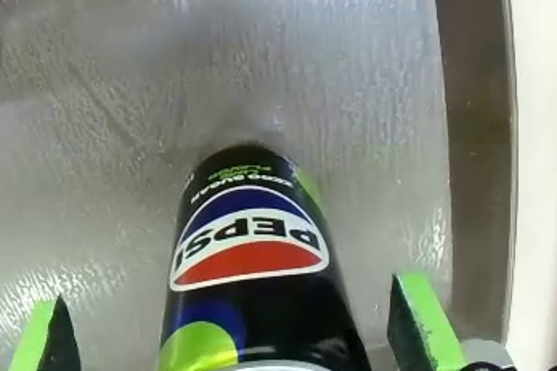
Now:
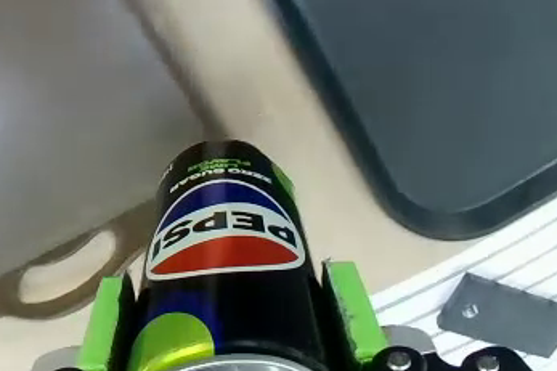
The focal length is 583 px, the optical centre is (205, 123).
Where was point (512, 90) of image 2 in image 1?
out of view
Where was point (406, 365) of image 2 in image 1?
on the gripper
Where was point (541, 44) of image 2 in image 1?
out of view
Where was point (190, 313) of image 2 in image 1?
on the gripper
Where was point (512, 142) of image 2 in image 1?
out of view
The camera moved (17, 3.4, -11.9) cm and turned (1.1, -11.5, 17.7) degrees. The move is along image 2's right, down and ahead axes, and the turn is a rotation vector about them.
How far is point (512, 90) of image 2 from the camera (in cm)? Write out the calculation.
Same point in image 1: out of view, so can't triangulate
Depth by eye: about 29.5 cm
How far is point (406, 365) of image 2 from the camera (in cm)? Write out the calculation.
Same point in image 1: it moves with the camera, so can't triangulate
Depth by eye: about 9.6 cm
